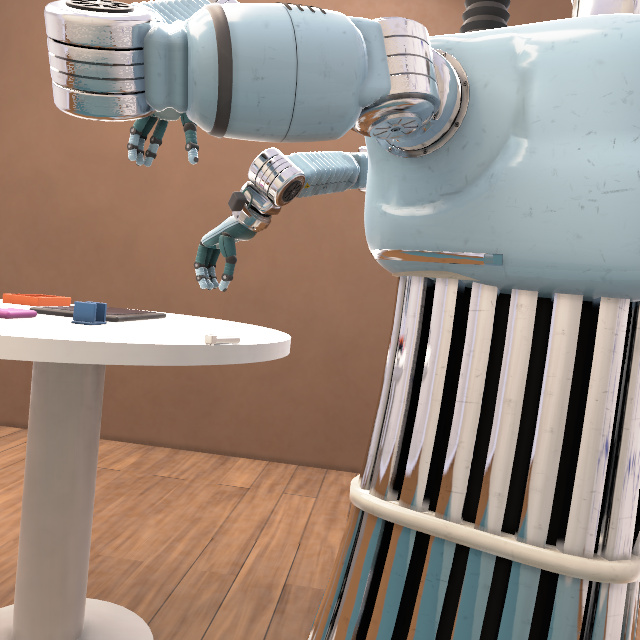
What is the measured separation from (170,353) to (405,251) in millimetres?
408

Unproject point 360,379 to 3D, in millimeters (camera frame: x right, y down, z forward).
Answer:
(190, 279, 2879)

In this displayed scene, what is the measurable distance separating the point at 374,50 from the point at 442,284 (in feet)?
0.865

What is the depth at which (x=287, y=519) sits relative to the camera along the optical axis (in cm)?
222.8

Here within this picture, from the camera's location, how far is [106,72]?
0.526 metres

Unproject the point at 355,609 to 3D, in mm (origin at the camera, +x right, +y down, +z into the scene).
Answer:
(44, 360, 764)

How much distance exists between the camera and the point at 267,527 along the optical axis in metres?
2.135

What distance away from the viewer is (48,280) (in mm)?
3041

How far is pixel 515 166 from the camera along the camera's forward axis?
0.630 metres

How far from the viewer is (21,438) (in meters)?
2.911

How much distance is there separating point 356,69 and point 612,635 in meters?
0.624

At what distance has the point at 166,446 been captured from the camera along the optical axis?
2.999 meters

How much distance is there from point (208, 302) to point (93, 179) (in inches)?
32.67

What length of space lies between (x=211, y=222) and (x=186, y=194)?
0.183 meters

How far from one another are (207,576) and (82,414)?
0.756 metres

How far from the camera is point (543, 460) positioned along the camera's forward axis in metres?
0.645

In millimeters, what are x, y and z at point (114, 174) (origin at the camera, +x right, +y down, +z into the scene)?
(-999, -707, 2983)

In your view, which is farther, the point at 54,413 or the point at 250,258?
the point at 250,258

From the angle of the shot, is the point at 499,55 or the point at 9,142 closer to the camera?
the point at 499,55

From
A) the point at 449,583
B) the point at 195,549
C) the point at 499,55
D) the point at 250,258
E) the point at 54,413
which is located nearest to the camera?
the point at 499,55

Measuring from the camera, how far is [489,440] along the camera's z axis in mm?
696

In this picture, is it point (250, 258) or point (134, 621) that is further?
point (250, 258)

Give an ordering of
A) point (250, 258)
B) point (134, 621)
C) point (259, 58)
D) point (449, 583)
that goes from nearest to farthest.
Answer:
point (259, 58), point (449, 583), point (134, 621), point (250, 258)
